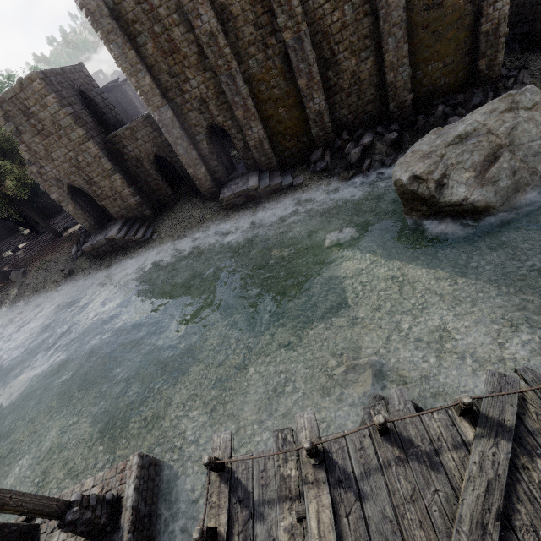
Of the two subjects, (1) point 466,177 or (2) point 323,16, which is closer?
(1) point 466,177

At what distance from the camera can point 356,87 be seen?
55.4 ft

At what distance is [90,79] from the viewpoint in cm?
2064

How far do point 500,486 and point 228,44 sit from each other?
20.3 m

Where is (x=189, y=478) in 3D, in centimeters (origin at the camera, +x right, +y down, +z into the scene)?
(-260, 668, 870)

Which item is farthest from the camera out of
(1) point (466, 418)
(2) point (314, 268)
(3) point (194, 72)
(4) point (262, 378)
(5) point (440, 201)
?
(3) point (194, 72)

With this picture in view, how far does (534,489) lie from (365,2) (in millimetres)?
20390

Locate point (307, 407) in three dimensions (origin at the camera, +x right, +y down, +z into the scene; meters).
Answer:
(1.21, 4.51, 8.94)

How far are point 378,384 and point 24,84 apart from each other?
81.3 ft

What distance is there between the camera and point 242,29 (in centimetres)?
1503

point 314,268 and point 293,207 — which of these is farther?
point 293,207

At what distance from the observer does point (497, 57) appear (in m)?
15.6

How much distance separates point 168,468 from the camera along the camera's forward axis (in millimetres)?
8945

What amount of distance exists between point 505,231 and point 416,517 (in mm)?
11151

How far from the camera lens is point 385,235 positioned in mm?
13367

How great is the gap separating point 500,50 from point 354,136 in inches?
346

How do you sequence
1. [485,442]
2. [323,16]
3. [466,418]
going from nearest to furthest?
[485,442] → [466,418] → [323,16]

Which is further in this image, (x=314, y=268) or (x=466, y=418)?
(x=314, y=268)

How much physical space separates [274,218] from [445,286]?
10.5 m

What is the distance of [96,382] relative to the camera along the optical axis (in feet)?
44.3

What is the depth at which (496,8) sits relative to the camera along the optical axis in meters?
14.2

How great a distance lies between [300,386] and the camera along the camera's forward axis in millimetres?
9547

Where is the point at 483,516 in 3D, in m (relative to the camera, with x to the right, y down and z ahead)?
(3.24, 3.74, 4.12)
